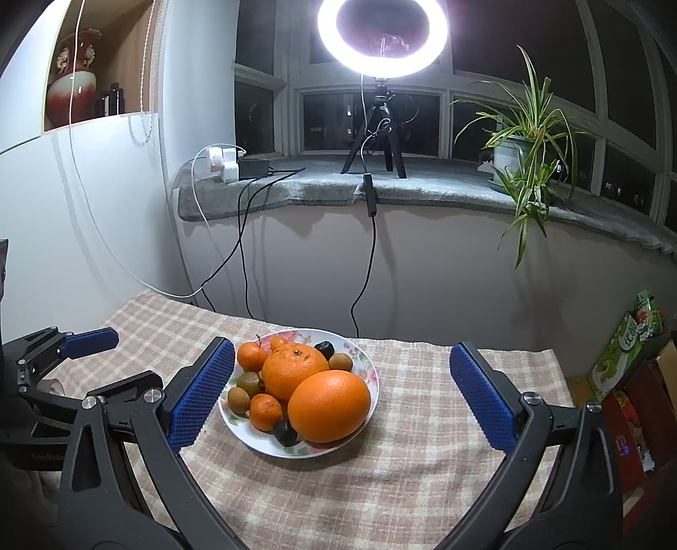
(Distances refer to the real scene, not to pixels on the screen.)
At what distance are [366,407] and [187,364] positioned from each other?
26.2 cm

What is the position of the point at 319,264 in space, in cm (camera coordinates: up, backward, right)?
(0.8, -50.4, -4.0)

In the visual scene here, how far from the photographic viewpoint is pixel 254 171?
1.607ft

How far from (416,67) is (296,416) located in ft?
1.892

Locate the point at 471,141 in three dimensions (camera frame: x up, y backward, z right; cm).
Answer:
(54.3, -91.9, 55.9)

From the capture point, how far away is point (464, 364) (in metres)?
0.094

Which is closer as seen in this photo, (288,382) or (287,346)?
(288,382)

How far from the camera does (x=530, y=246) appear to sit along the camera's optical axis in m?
0.378

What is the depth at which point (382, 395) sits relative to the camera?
0.278 metres

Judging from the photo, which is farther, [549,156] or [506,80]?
[506,80]

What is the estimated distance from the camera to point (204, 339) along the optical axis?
351mm

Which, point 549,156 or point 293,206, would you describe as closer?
point 549,156

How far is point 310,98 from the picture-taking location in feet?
3.388

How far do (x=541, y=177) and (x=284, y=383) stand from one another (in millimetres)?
399

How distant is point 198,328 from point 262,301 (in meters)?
0.224

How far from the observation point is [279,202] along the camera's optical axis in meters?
0.444

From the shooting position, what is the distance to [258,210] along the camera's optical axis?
0.475 meters
